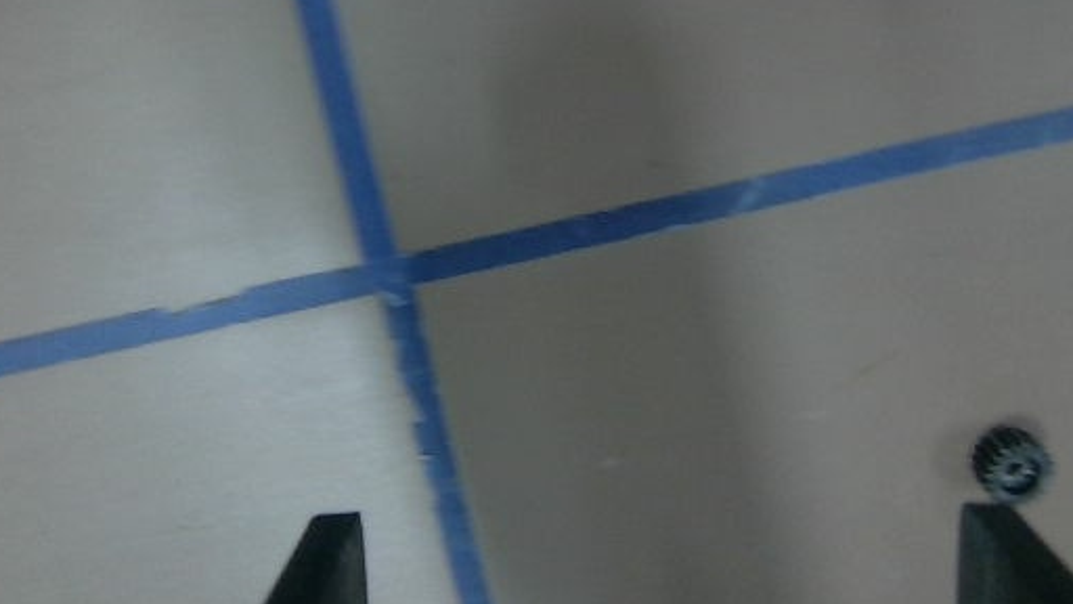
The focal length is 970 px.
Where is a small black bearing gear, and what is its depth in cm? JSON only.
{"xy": [1009, 460], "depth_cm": 29.4}
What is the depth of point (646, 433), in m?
0.293
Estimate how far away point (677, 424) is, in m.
0.293
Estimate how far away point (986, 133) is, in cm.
27.6
